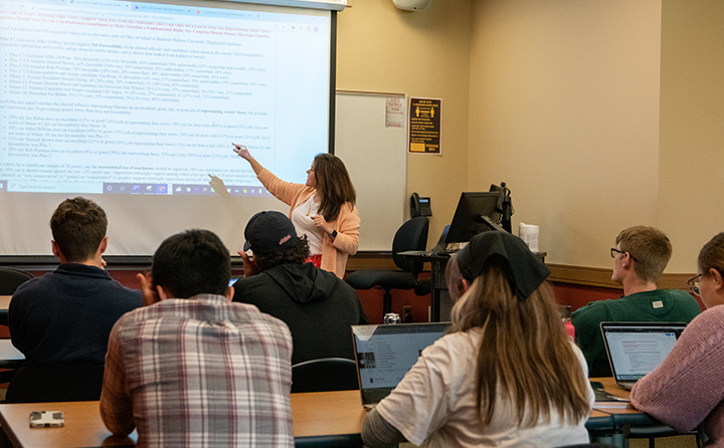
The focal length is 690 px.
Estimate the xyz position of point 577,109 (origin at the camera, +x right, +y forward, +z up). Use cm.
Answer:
(145, 464, 77)

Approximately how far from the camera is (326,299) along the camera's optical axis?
92.1 inches

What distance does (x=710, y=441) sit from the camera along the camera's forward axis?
1.83m

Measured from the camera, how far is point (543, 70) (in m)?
4.99

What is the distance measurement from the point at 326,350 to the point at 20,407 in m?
0.91

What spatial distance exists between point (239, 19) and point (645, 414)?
13.1 ft

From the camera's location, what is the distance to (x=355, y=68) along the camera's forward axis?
5574mm

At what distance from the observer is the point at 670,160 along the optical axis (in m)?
3.96

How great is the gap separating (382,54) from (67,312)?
4077 millimetres

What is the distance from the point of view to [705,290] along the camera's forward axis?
2047mm

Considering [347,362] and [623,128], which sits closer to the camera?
[347,362]

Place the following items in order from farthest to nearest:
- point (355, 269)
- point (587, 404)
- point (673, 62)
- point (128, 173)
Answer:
point (355, 269), point (128, 173), point (673, 62), point (587, 404)

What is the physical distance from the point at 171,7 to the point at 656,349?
3939mm

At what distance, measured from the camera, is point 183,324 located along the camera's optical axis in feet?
4.47

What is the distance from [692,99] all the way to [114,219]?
377cm

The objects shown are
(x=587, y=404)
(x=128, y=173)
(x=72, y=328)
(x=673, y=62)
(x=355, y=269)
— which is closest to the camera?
(x=587, y=404)

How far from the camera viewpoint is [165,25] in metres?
4.77

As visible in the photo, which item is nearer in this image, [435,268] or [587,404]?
[587,404]

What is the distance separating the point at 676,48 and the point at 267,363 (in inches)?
139

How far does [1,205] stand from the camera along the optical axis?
455cm

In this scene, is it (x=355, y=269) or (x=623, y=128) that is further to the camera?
(x=355, y=269)

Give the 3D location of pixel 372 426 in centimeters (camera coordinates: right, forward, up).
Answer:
(2, 148, -43)

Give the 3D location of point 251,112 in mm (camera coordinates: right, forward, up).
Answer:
(-791, 4945, 805)
